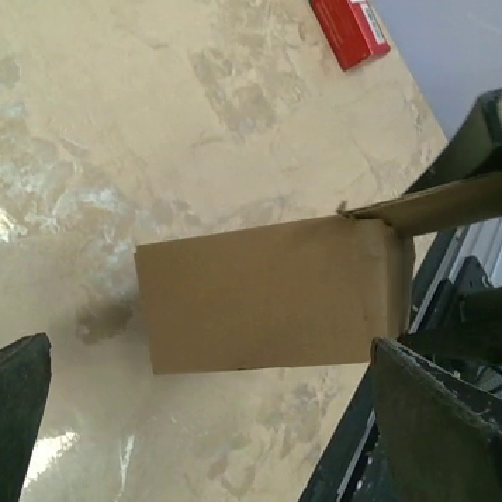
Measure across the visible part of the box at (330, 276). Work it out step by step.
Real span ≈ 5.8 cm
Edge pixels: (319, 219), (348, 362)
Span in pixels = √((348 - 319)² + (362 - 219)²) = 146 px
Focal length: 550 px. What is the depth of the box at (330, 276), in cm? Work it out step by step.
Distance from the camera = focal length × real span / span in pixels = 550 × 5.8 / 146 = 21.8 cm
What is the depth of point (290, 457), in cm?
38.1
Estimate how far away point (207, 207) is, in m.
0.395
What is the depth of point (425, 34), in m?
0.739
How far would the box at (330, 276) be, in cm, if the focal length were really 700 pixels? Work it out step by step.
Distance from the camera = focal length × real span / span in pixels = 700 × 5.8 / 146 = 27.8 cm
